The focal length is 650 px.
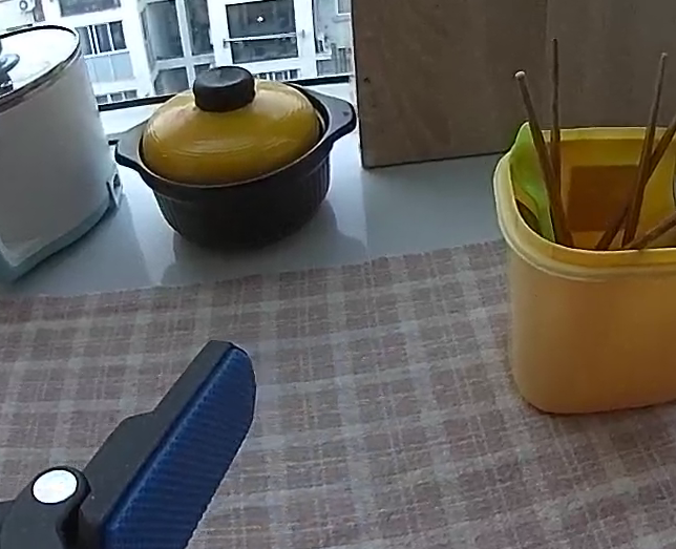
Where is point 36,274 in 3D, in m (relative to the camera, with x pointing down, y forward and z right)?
(0.009, 0.509, -0.259)

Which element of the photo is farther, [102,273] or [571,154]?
[102,273]

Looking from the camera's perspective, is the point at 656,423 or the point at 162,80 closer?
the point at 656,423

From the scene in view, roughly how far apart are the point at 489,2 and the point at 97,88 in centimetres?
42.4

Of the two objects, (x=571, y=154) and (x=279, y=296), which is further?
(x=279, y=296)

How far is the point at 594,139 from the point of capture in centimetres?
34.1

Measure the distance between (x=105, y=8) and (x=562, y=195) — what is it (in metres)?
0.497

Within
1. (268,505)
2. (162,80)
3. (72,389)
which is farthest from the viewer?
(162,80)

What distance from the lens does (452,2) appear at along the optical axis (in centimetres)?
49.2

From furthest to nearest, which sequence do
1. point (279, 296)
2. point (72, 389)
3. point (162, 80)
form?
1. point (162, 80)
2. point (279, 296)
3. point (72, 389)

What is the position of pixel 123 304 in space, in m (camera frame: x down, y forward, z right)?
(0.027, 0.474, -0.164)

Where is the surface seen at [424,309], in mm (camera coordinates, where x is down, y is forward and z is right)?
(24, 444, 59)

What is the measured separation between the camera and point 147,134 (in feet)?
1.594

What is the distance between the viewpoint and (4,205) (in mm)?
449

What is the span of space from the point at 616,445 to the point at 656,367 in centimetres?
5.5

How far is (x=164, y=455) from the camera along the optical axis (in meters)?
0.086

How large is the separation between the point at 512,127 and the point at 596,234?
22.2 centimetres

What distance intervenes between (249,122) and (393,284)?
0.521ft

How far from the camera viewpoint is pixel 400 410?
15.15 inches

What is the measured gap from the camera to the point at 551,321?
0.309 metres

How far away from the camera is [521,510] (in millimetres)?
325

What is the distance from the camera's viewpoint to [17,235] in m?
0.472

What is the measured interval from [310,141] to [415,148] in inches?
4.76
